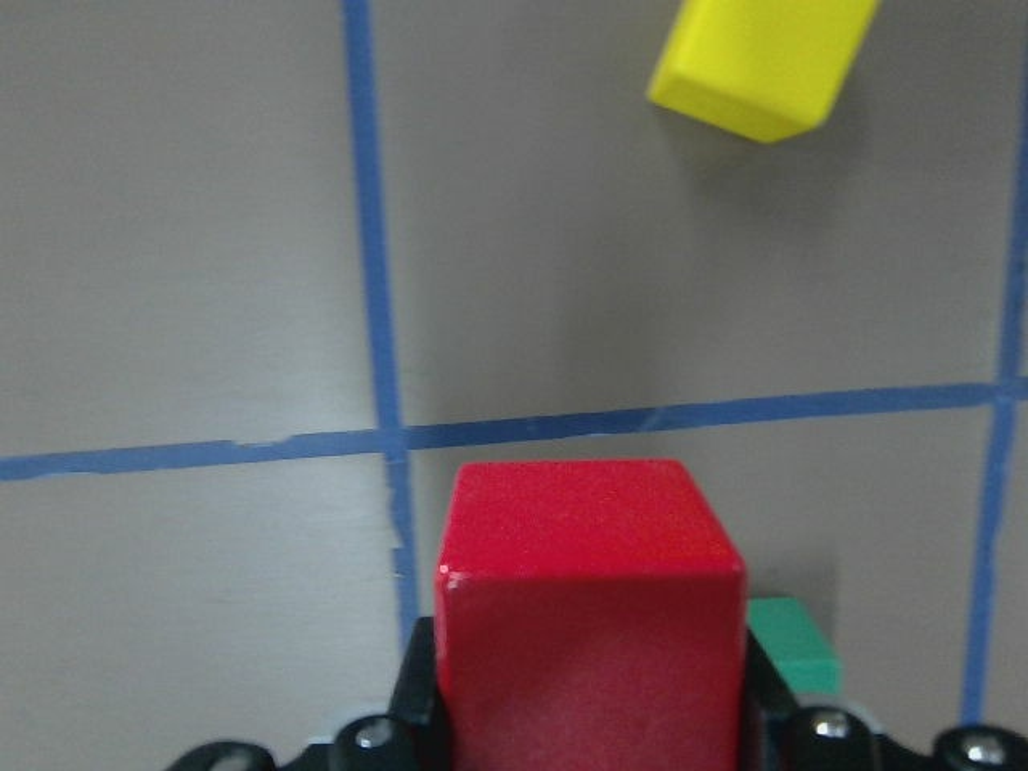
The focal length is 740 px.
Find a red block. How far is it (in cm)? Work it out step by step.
Position in the image: (590, 577)
Edges: (437, 615), (742, 615)
Size in the image = 742 - 437 = 305 px
Actual size ≈ 4.8 cm
Depth = focal length · actual size / size in the image = 740 · 4.8 / 305 = 11.6 cm
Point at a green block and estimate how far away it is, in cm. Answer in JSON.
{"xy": [783, 627], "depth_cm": 28.7}
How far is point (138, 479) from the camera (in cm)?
30.1
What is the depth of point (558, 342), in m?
0.29
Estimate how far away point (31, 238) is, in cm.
28.1
